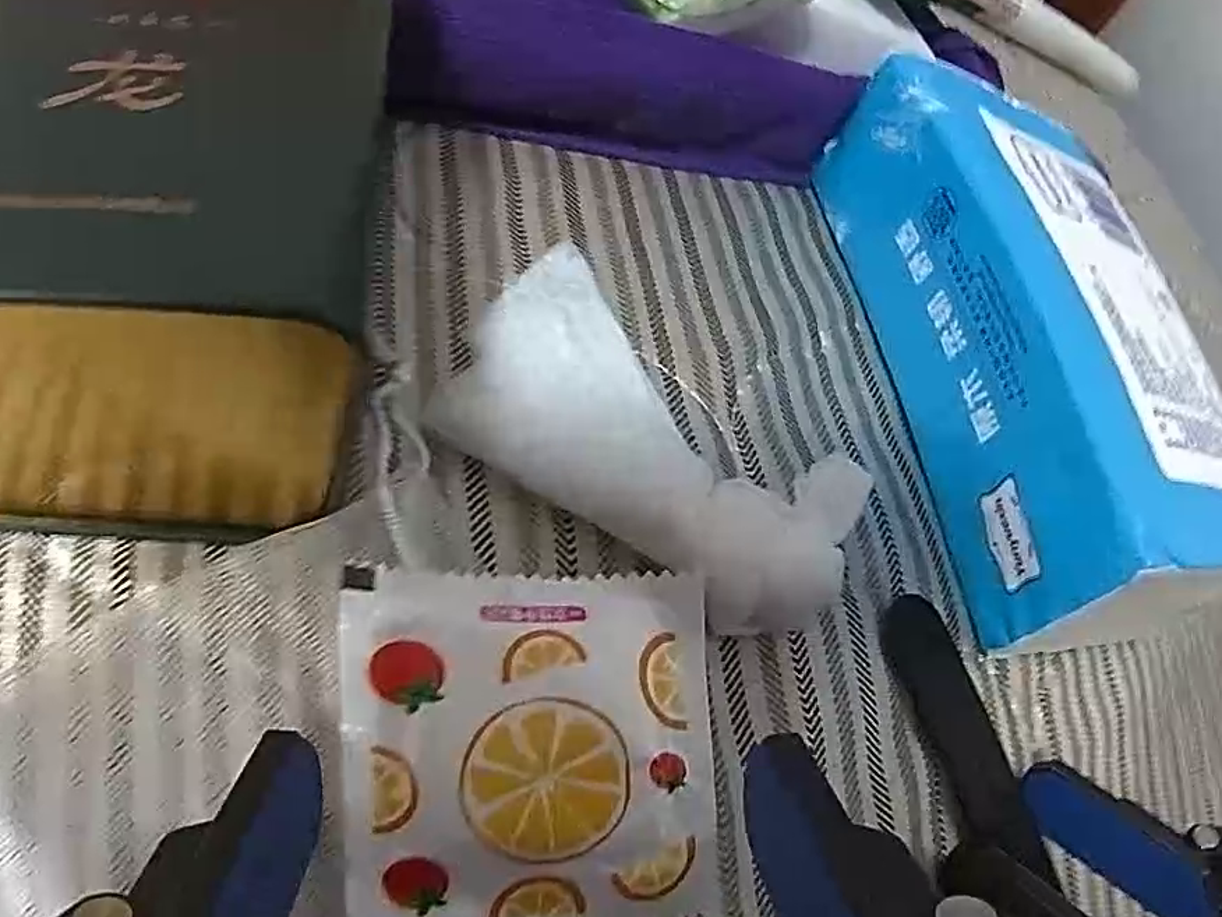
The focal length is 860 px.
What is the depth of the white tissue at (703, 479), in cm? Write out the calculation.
True size ≈ 8.7 cm
Endpoints: (478, 322), (842, 577)
Apparent size = √((842 − 478)² + (577 − 322)²) = 444 px
Distance = focal length × true size / apparent size = 860 × 8.7 / 444 = 16.9 cm
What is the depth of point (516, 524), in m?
0.160
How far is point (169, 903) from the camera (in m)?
0.076
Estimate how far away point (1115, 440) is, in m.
0.145
